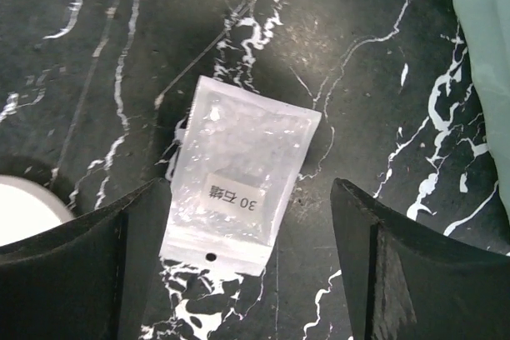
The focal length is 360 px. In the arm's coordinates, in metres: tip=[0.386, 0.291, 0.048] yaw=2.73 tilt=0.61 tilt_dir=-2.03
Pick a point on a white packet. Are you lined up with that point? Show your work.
White packet: pixel (247, 137)
Where the gripper would land, going straight down: (248, 163)
Error right in the picture ≈ 0.000 m
Error up in the picture ≈ 0.013 m
Picture right, in the arm's axes = (cos(yaw), sin(yaw)) = (cos(2.73), sin(2.73)) = (-0.916, 0.400)
Picture up, in the arm's axes = (-sin(yaw), cos(yaw)) = (-0.400, -0.916)
Move = error right × picture right + error up × picture up = 0.000 × (-0.916, 0.400) + 0.013 × (-0.400, -0.916) = (-0.005, -0.012) m
Goal = tip + move = (0.386, 0.291) + (-0.005, -0.012) = (0.381, 0.279) m
Length of the move = √((-0.005)² + (-0.012)²) = 0.013 m
Lined up (within 0.02 m)? 0.013 < 0.02, so yes
